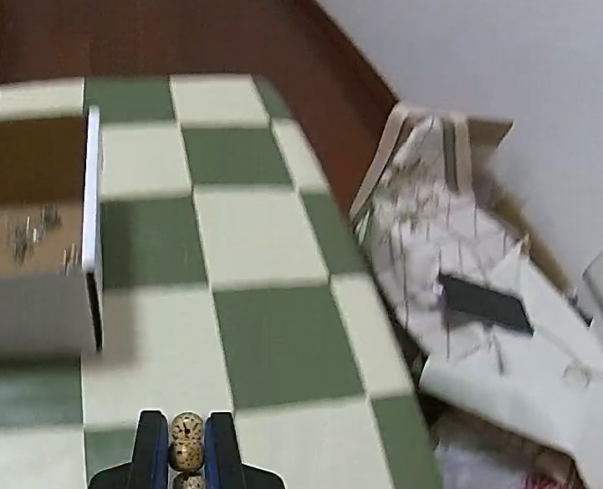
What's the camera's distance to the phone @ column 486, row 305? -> The phone @ column 486, row 305 sits about 27.0 inches away.
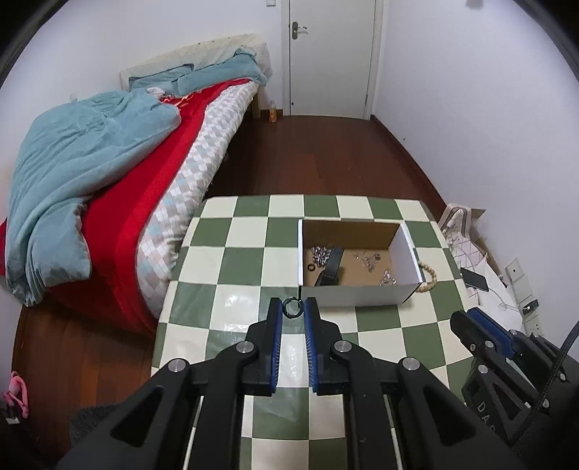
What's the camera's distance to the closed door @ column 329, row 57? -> The closed door @ column 329, row 57 sits about 59.4 inches away.
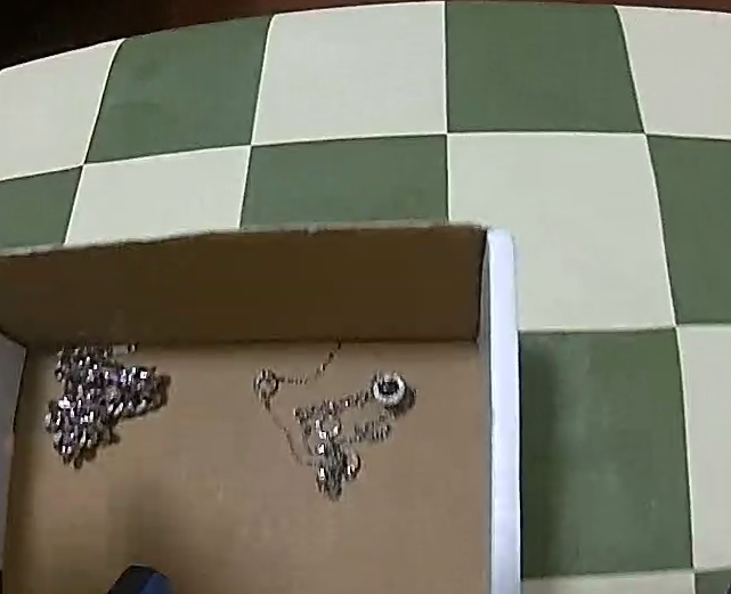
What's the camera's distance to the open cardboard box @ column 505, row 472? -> The open cardboard box @ column 505, row 472 sits about 5.5 inches away.
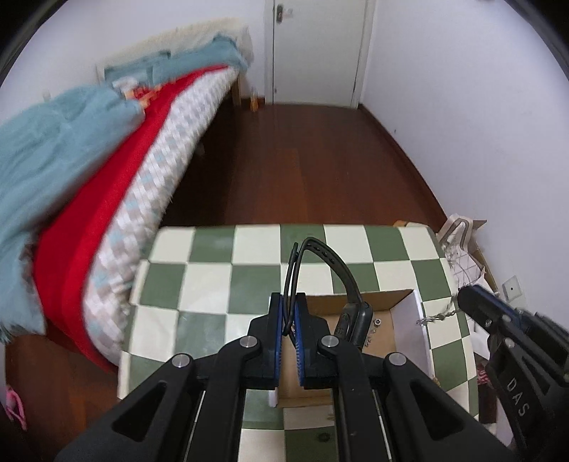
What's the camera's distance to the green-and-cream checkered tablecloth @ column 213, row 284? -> The green-and-cream checkered tablecloth @ column 213, row 284 sits about 12.2 inches away.
